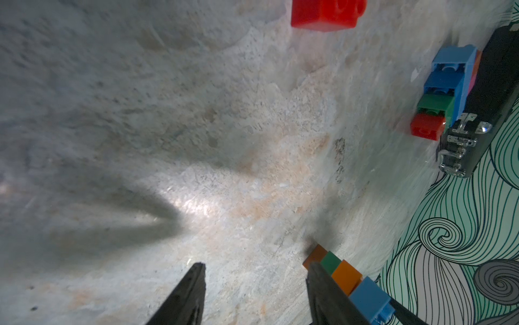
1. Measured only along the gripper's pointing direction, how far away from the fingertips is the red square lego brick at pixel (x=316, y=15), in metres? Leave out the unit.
0.044
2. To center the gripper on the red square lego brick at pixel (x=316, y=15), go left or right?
right
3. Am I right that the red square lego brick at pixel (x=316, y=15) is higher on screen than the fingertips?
yes
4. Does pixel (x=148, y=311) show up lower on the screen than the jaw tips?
yes
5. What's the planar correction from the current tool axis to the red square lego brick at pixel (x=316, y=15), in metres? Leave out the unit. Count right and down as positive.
0.028, -0.109
